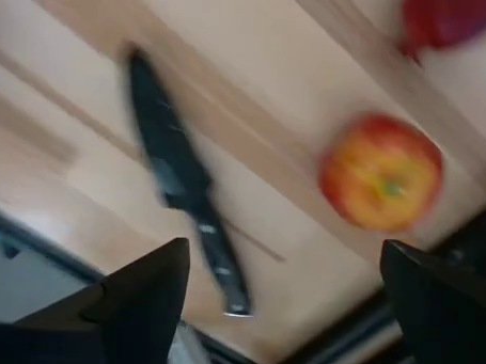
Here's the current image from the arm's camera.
With sorted(objs, key=lambda o: -o.x), would the red fruit at pixel (445, 21) appear after or before a detection at the image's centre column?
Answer: before
If this photo were rotated 180 degrees, which would then sit nearer the bottom edge, the red fruit at pixel (445, 21) or the orange fruit at pixel (380, 174)?
Answer: the red fruit
Which edge of the photo, right or left, is the red fruit at pixel (445, 21) farther from?
Answer: left
Ranked by vertical place in the image, with rank 1 nearest the top edge, which of the orange fruit at pixel (380, 174) or the red fruit at pixel (445, 21) has the lower-numbered rank?
Answer: the red fruit
